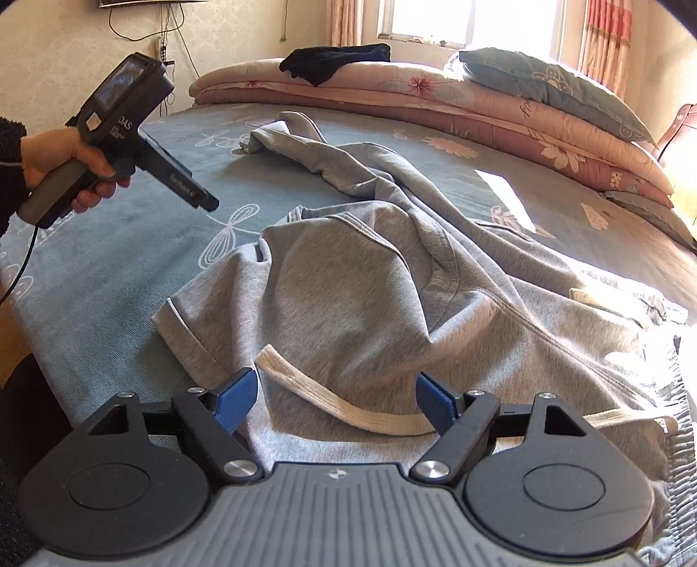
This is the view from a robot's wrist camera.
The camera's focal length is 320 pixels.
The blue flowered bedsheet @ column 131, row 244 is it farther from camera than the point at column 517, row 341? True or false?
True
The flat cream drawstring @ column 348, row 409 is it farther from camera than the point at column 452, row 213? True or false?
False
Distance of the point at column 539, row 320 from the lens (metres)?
It's 0.253 metres away.
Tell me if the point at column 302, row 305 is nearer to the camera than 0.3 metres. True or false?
True
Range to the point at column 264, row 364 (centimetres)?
19.4 centimetres, roughly.
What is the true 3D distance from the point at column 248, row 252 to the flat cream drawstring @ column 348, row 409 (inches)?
I get 5.9 inches.
